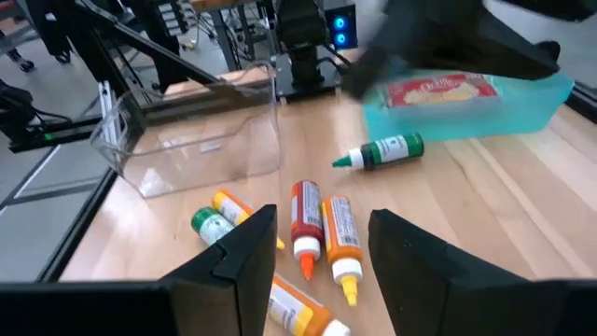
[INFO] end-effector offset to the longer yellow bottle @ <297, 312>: 1.1 cm left, 15.0 cm down, 10.0 cm forward.
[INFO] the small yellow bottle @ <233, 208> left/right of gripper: Left.
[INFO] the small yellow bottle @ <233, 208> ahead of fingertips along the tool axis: 22.4 cm.
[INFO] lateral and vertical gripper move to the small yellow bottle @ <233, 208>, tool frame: 8.7 cm left, 11.8 cm down.
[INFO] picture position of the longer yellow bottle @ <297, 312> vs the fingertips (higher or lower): Lower.
